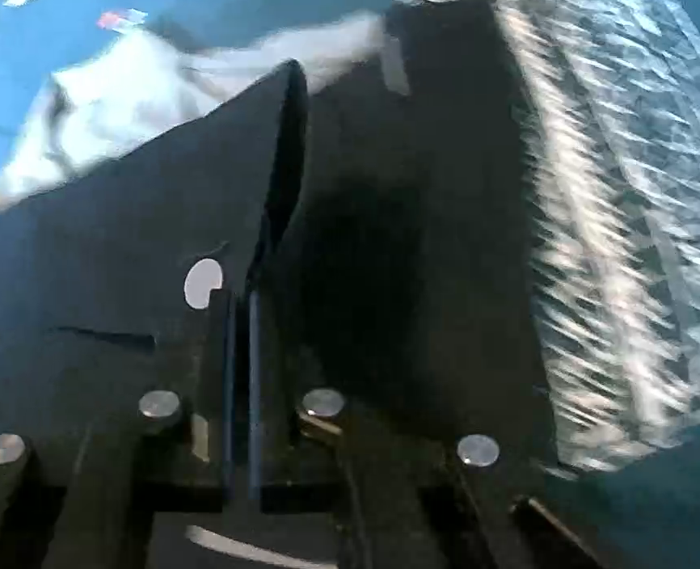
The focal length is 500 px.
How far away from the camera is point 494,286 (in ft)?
0.509

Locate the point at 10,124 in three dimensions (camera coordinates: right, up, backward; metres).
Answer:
(-0.332, 0.149, -0.388)

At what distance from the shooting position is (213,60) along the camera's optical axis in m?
0.264

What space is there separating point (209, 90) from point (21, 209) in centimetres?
14.7

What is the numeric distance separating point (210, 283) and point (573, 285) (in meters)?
0.108

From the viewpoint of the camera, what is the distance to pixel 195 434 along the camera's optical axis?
77 mm

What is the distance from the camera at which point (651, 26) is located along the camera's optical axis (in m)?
0.144

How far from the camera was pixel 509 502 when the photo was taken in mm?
69

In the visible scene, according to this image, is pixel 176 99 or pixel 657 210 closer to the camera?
pixel 657 210

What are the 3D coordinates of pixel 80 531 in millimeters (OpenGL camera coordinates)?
(-32, -34, -52)

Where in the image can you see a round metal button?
(203, 282)

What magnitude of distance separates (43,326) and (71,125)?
164 mm

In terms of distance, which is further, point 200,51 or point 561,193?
point 200,51

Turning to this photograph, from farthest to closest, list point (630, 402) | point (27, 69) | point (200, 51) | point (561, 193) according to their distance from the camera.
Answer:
1. point (27, 69)
2. point (200, 51)
3. point (561, 193)
4. point (630, 402)

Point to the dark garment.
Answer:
(103, 254)

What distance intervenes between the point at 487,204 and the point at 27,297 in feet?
0.784

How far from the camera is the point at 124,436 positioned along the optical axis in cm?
7.1

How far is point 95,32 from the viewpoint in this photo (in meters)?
0.370

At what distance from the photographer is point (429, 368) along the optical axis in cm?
15.5
